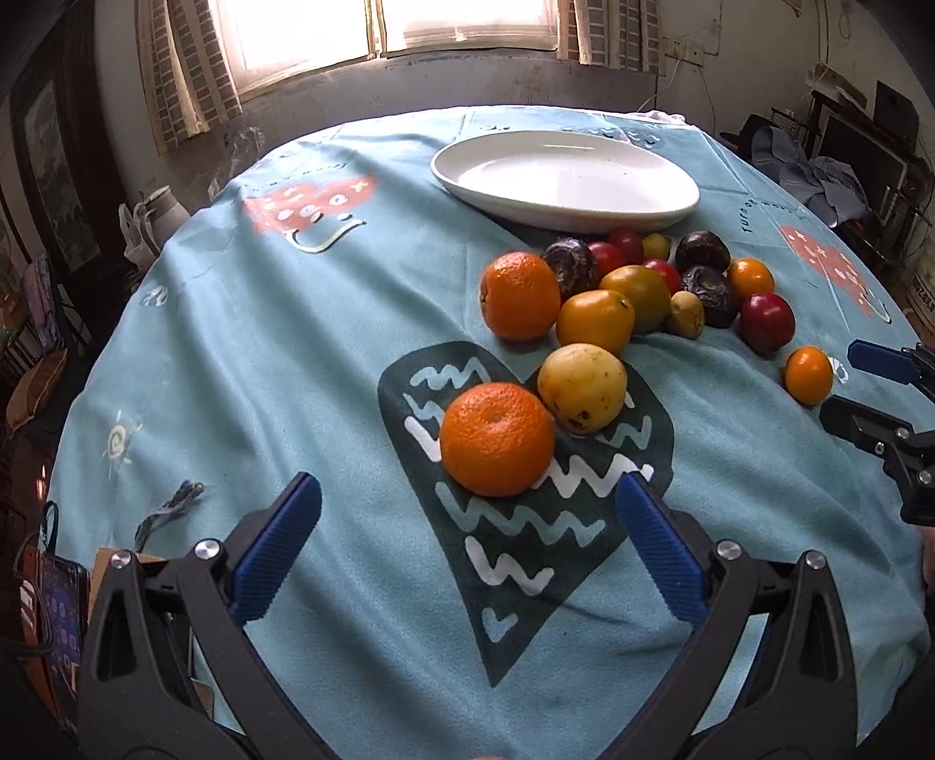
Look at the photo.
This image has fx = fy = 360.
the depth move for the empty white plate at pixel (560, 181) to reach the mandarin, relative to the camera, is closer
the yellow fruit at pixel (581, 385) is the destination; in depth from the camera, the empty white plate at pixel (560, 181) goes closer
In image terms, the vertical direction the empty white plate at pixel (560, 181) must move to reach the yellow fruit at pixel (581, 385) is down.
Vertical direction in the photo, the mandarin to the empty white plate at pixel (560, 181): up.
